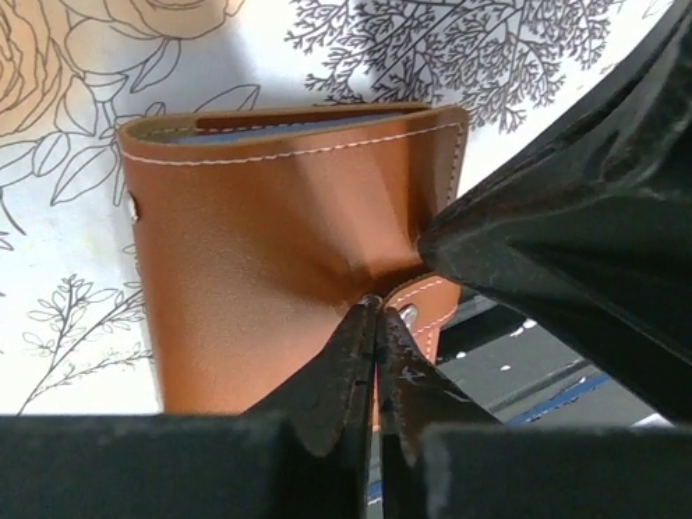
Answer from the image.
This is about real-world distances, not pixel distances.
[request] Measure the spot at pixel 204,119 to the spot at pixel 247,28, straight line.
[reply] about 2.1 cm
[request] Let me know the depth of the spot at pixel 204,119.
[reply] about 12.6 cm
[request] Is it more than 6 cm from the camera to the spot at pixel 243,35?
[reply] yes
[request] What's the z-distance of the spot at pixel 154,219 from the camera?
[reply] about 12.4 cm
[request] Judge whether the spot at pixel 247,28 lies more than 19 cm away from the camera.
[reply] no
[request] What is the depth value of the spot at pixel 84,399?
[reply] about 16.8 cm
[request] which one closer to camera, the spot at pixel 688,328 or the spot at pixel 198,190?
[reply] the spot at pixel 688,328
